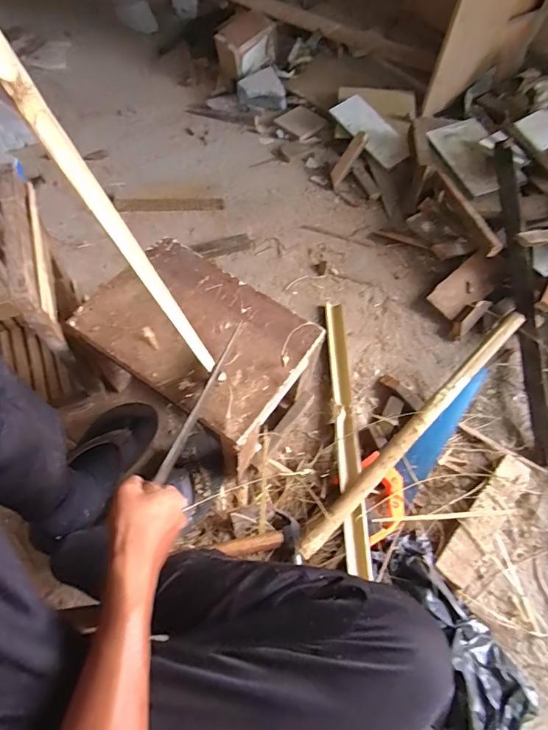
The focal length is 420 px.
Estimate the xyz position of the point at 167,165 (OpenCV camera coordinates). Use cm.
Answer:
(-30.1, -56.4, 118.4)

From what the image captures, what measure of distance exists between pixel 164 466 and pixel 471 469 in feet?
1.947

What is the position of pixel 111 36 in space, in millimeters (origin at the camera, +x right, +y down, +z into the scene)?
(-593, -1200, 1526)

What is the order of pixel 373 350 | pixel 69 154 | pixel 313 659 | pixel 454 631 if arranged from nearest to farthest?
pixel 69 154, pixel 313 659, pixel 454 631, pixel 373 350

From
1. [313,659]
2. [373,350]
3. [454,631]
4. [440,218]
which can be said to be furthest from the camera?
[440,218]

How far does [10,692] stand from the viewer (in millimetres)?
335

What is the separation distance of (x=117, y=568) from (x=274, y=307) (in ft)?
1.361

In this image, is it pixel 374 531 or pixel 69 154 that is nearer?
pixel 69 154

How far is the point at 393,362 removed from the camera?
0.874 m

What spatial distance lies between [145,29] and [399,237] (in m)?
1.299

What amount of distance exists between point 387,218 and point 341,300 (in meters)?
0.299

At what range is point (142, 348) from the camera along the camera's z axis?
0.600 metres

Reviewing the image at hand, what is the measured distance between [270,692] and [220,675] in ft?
0.159

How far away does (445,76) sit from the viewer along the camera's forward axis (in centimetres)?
121.8

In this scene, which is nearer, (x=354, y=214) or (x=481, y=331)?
(x=481, y=331)

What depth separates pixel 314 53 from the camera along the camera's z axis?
4.470 feet

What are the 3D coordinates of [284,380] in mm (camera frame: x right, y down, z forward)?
(15, 22, 598)

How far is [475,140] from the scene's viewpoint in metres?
1.084

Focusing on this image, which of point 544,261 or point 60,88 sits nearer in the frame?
point 544,261

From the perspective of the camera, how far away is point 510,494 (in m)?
0.755

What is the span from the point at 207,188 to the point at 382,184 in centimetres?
47.2

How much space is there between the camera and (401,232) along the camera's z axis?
1.055m

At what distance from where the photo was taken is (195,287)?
666 mm
